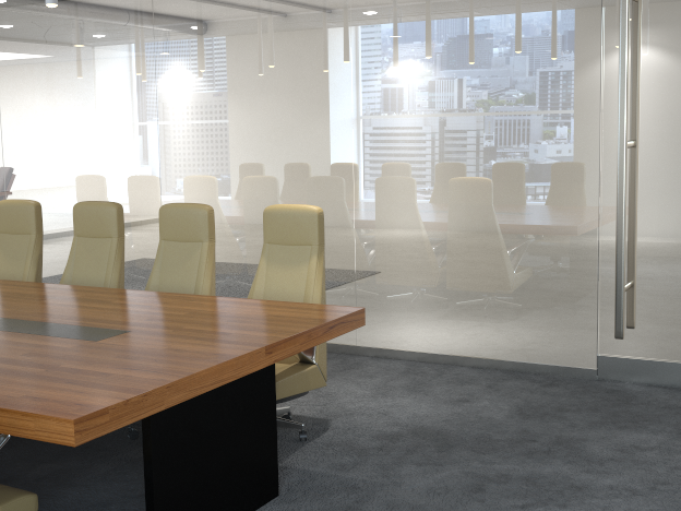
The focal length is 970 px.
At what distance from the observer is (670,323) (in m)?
6.94

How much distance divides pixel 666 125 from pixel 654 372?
1770 millimetres

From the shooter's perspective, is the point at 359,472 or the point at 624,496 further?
the point at 359,472

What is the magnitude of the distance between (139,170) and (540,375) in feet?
13.5

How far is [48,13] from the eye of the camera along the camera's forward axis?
30.4 ft

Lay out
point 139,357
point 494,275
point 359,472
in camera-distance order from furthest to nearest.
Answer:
point 494,275, point 359,472, point 139,357

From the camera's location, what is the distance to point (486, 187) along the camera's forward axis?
24.3 feet

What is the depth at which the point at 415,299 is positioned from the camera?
25.6ft

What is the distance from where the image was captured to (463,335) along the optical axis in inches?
302

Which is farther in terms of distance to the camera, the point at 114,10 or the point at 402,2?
the point at 114,10

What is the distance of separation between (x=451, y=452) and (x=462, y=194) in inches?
97.7

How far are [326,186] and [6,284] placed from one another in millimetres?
2762

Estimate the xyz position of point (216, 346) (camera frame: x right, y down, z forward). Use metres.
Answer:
(-0.58, 0.42, 4.50)

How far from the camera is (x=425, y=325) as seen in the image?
25.6 feet

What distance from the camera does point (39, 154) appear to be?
9.54m

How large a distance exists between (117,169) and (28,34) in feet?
5.50

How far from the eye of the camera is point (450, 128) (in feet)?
24.6

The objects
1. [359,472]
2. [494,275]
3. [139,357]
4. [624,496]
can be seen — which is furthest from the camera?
[494,275]

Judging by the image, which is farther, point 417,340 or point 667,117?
point 417,340

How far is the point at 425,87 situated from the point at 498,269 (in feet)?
4.98

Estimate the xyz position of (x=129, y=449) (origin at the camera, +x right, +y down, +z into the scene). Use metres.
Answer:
(-1.27, 1.17, 5.82)

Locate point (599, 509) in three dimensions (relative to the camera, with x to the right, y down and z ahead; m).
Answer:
(1.28, 1.25, 4.79)

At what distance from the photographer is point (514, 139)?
23.8ft
